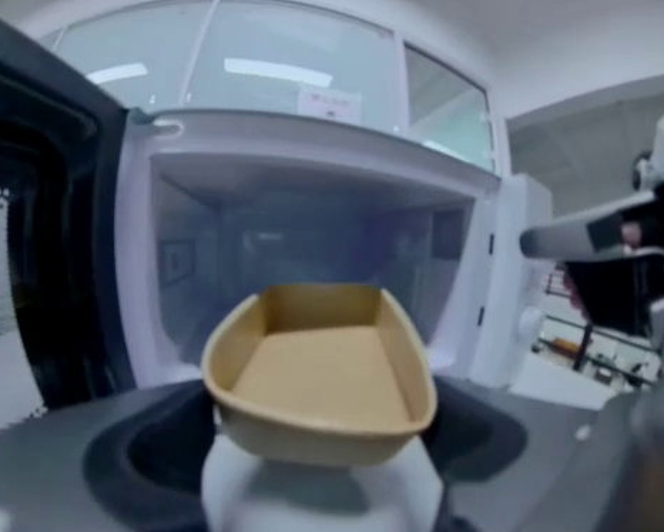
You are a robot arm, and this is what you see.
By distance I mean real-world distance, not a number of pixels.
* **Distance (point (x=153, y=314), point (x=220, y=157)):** 12.5 cm
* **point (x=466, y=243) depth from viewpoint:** 20.6 cm
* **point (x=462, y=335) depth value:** 21.8 cm
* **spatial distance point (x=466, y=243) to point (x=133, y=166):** 29.0 cm
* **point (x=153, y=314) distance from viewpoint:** 12.7 cm
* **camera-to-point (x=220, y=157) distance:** 12.6 cm
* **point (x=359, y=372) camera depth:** 11.0 cm
